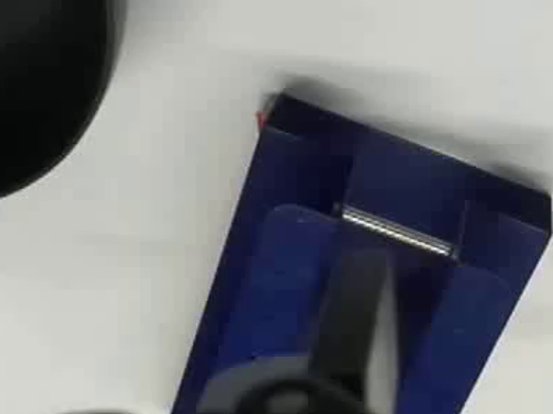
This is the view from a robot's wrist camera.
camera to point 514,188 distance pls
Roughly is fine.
approximately 45 centimeters
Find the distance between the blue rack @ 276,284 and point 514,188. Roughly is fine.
approximately 11 centimeters
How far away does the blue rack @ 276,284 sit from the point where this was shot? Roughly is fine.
approximately 45 centimeters
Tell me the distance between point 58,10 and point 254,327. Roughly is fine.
approximately 15 centimeters
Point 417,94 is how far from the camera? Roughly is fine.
approximately 45 centimeters
